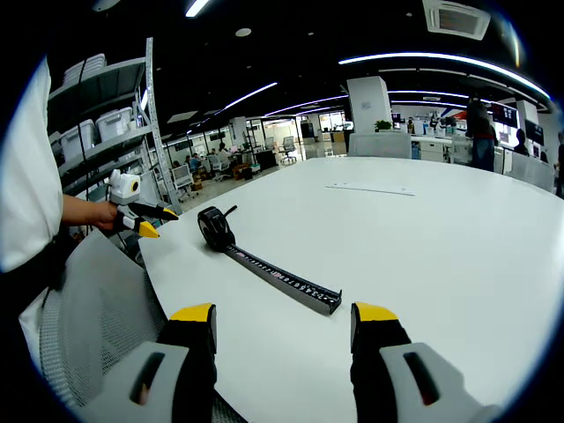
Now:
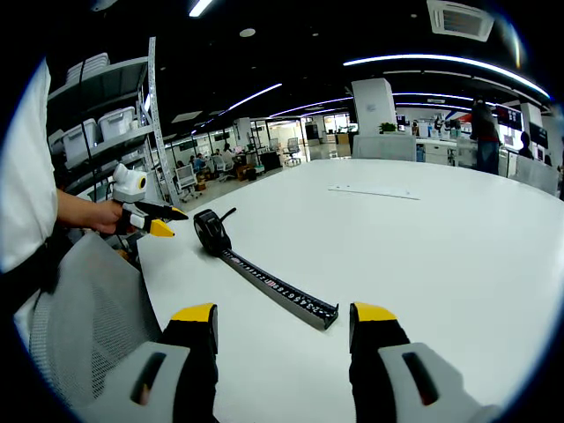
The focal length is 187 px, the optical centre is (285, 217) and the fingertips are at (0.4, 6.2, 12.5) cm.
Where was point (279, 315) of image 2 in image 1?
[284, 306]
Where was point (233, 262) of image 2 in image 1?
[239, 256]
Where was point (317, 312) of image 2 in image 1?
[322, 298]
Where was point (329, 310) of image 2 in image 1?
[333, 296]
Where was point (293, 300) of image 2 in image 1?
[298, 288]
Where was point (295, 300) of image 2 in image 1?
[301, 289]
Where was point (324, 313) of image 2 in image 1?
[329, 299]
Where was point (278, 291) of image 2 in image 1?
[284, 281]
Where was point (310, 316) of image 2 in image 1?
[315, 303]
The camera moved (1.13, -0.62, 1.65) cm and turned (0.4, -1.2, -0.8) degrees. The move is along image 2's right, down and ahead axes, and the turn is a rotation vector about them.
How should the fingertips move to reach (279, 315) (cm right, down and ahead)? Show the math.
In image 1: (284, 306)
Lens distortion: small
With the camera's turn undone = (284, 306) rotated by (-0.4, 1.2, 0.8) degrees = (287, 308)
Shift in x = 287 - 279 = 8 px, too small to triangulate
Estimated depth ~ 20.4 cm
Right of the camera ~ -0.6 cm
Down from the camera ~ 11.9 cm
From the fingertips = (right, down, depth) - fingertips = (-0.6, 11.9, 20.4) - (0.4, 6.2, 12.5) = (-1.0, 5.7, 7.9) cm
Between the fingers? no
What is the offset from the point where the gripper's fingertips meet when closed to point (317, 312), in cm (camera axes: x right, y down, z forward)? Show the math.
In image 1: (322, 298)
Lens distortion: too large to triangulate
Estimated depth ~ 18.5 cm
Right of the camera ~ 3.6 cm
Down from the camera ~ 10.5 cm
From the fingertips = (right, down, depth) - fingertips = (3.6, 10.5, 18.5) - (0.4, 6.2, 12.5) = (3.2, 4.3, 6.0) cm
Between the fingers? no
